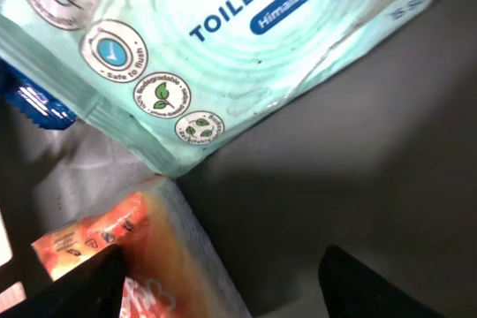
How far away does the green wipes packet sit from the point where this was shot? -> The green wipes packet sits about 6.8 cm away.
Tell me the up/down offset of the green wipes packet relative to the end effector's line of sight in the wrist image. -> That's 6.1 cm up, gripper frame.
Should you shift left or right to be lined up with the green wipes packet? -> Left for the green wipes packet.
